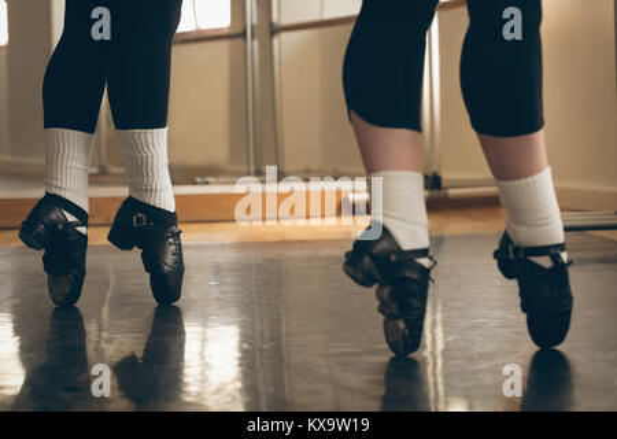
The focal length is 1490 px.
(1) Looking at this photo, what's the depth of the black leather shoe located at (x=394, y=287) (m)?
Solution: Somewhere near 2.36 metres.
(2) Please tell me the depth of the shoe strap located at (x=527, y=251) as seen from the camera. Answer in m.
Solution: Roughly 2.45 metres from the viewpoint.
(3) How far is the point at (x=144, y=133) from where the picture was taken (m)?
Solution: It's about 2.97 metres away.
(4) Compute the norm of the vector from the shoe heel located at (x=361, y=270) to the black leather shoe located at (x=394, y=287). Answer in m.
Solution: Around 0.06 metres, point to point.
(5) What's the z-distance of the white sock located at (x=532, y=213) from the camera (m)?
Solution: About 2.44 metres.
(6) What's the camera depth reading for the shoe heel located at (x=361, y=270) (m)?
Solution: Around 2.36 metres.
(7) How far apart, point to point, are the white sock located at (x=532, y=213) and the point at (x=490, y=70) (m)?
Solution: About 0.24 metres apart.
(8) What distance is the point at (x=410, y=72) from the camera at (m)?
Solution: I'd estimate 2.43 metres.
